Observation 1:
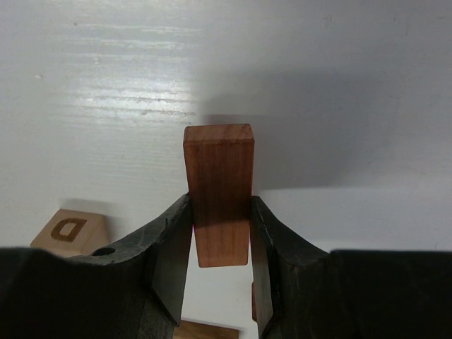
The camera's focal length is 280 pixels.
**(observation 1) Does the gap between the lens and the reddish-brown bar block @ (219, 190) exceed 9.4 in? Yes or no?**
no

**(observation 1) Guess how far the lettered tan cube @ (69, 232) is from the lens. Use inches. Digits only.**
6.5

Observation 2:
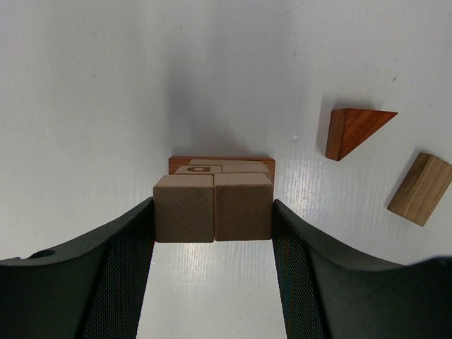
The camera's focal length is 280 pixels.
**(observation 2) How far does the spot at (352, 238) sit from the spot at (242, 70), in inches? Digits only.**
7.3

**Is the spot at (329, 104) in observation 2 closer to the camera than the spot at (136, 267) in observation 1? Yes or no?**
no

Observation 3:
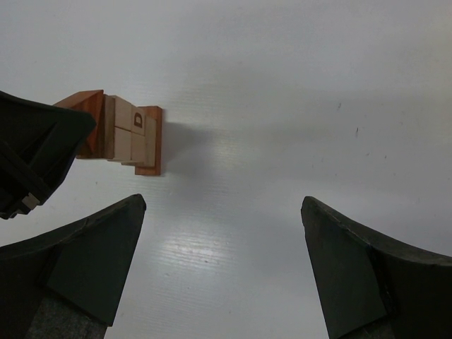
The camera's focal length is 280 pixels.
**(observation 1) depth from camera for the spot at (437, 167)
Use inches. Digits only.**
5.7

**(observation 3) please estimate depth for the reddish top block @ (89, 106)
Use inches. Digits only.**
9.3

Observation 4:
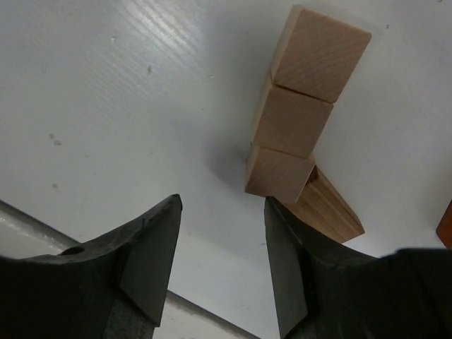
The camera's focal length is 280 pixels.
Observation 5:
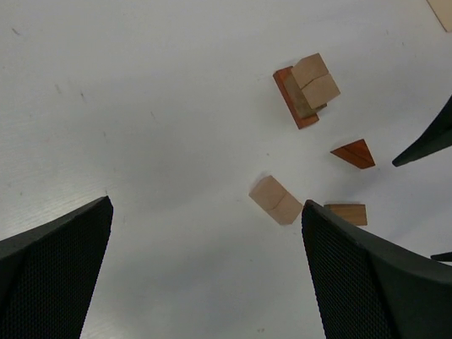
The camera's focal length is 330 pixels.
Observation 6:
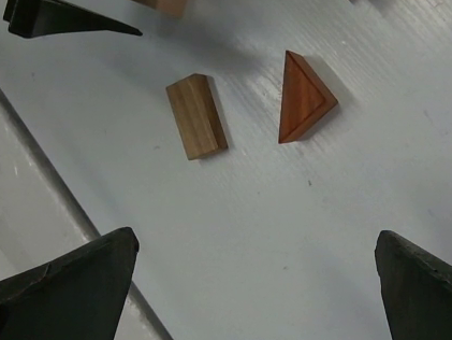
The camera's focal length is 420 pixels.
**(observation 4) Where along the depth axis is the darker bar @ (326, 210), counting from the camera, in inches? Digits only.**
7.0

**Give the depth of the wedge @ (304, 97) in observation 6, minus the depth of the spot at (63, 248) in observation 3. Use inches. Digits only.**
7.2

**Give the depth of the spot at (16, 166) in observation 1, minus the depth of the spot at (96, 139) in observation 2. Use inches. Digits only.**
-3.1

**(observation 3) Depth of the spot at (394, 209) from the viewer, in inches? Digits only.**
12.3

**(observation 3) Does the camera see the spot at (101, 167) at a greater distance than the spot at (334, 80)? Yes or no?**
yes

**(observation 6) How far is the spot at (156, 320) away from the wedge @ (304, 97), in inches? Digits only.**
9.8

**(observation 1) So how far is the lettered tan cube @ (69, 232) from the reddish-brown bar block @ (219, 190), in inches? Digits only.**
4.0

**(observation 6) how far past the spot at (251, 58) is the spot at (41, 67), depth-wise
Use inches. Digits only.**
4.5

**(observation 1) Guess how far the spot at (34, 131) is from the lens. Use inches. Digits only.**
5.7

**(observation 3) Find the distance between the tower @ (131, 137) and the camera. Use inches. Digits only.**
11.5

